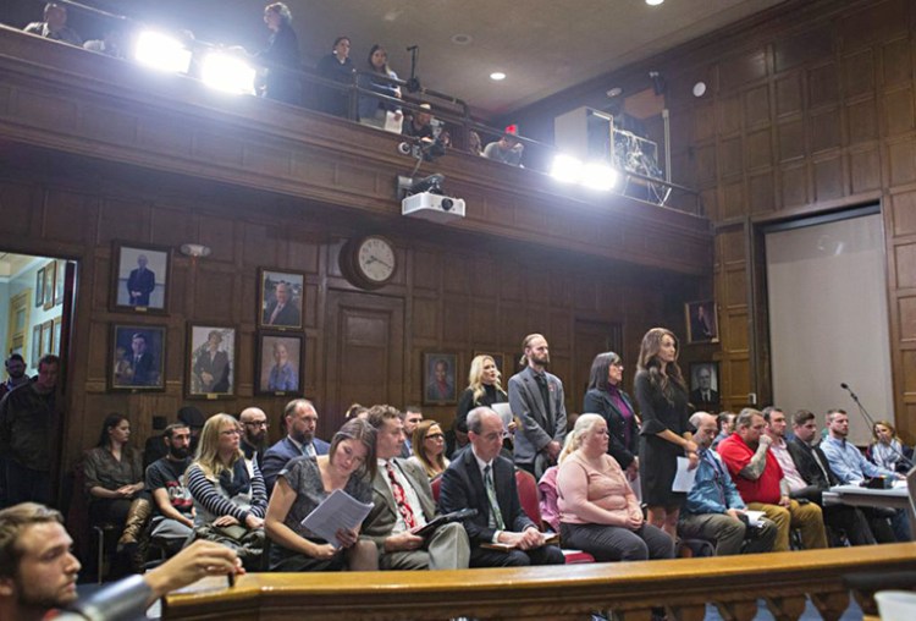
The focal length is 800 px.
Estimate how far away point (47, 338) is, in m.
8.609
